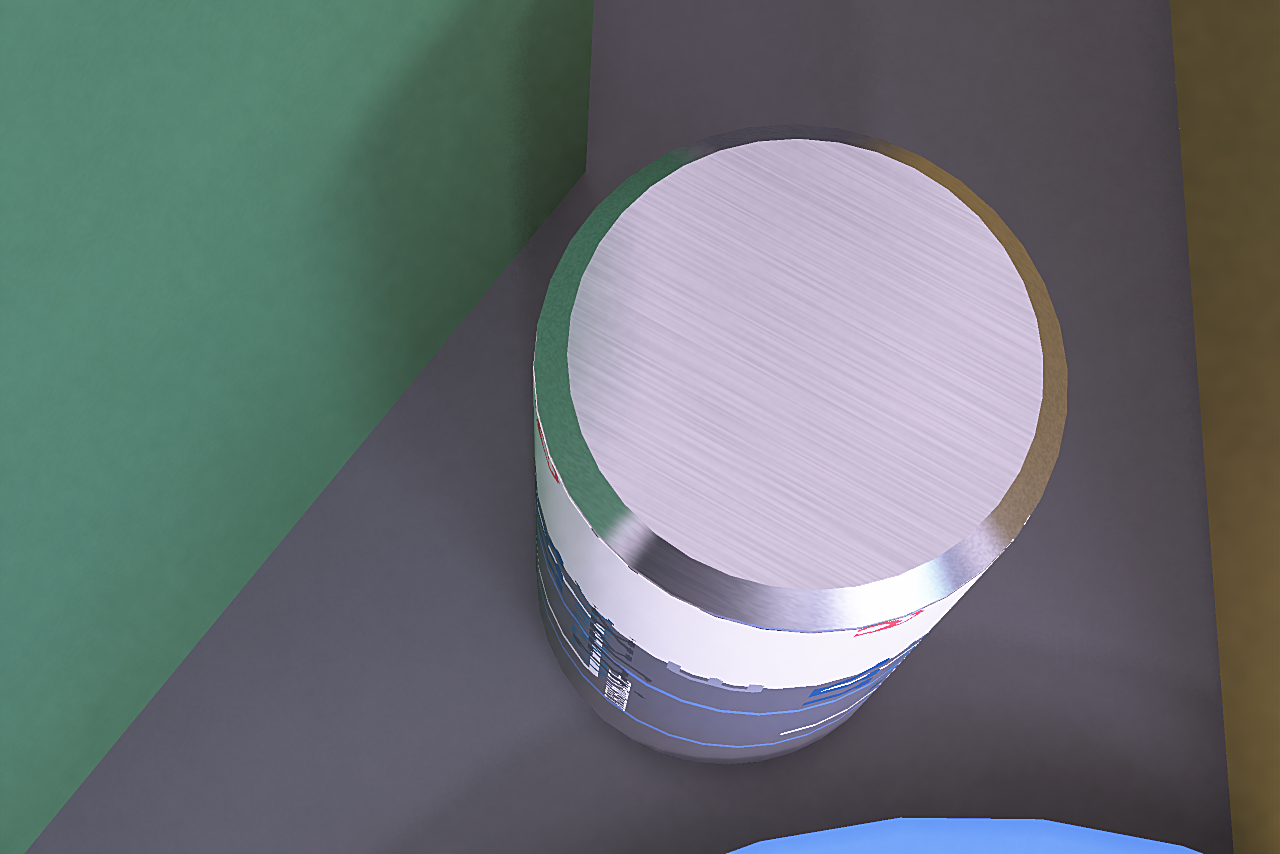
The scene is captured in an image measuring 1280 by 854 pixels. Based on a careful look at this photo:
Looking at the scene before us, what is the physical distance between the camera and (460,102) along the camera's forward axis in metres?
0.29

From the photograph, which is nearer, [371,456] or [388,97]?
[388,97]

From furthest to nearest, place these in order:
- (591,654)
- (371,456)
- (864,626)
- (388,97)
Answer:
(371,456) > (591,654) > (388,97) > (864,626)

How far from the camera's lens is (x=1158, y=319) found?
0.37 meters

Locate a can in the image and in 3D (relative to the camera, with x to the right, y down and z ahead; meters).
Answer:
(780, 432), at (0.017, 0.001, 0.233)

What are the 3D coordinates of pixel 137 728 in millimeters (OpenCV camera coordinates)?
(-88, 53, 340)

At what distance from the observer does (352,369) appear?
0.33m

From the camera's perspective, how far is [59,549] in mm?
261

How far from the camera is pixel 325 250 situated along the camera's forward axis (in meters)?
0.28

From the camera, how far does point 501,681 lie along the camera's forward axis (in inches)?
13.60

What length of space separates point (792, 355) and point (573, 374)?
2.7 cm

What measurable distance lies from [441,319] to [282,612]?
0.06 meters

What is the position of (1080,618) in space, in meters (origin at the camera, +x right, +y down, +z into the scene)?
(0.080, 0.035, 0.354)

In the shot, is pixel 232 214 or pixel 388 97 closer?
pixel 232 214

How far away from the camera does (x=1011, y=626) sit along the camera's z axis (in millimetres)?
353

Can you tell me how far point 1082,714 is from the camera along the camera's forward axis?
34.8cm

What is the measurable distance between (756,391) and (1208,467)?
0.16 meters
